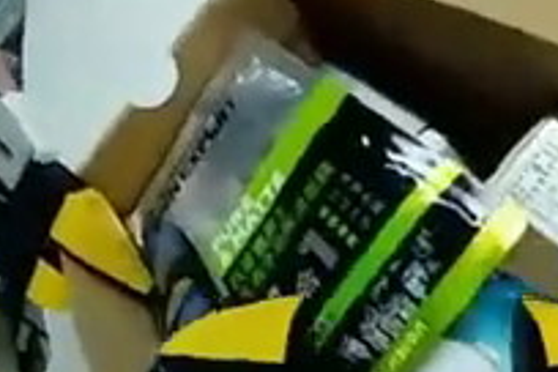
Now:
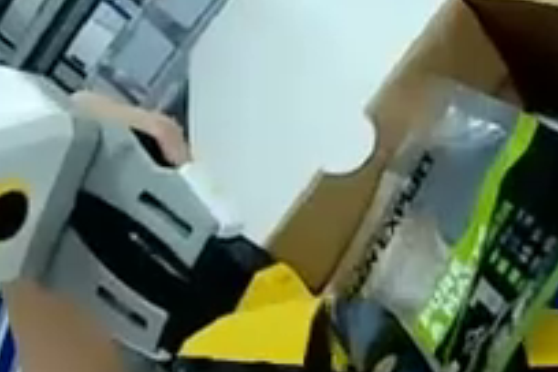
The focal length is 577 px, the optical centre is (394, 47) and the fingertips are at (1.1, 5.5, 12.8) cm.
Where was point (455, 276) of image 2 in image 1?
[245, 211]
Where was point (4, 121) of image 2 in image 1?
out of view
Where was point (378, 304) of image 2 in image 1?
[177, 230]
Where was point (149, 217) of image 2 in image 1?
out of view
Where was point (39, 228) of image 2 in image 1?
out of view
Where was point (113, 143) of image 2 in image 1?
out of view
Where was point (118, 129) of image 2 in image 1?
out of view
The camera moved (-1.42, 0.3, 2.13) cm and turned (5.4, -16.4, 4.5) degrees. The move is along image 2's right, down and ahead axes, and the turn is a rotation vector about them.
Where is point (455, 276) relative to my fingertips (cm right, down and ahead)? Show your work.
Same point in image 1: (245, 211)
Lens distortion: too large to triangulate
Depth by eye ≈ 14.1 cm
Right of the camera ≈ 1.6 cm
Down from the camera ≈ 6.0 cm
Offset = (right, down, depth) - fingertips = (1.6, 6.0, 14.1) - (1.1, 5.5, 12.8) = (0.5, 0.5, 1.3) cm
Between the fingers? maybe
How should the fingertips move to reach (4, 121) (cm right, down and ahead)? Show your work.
Same point in image 1: out of view, so can't triangulate
Depth by eye ≈ 15.3 cm
Right of the camera ≈ -12.5 cm
Down from the camera ≈ 2.4 cm
Offset = (right, down, depth) - fingertips = (-12.5, 2.4, 15.3) - (1.1, 5.5, 12.8) = (-13.6, -3.1, 2.5) cm
Between the fingers? no
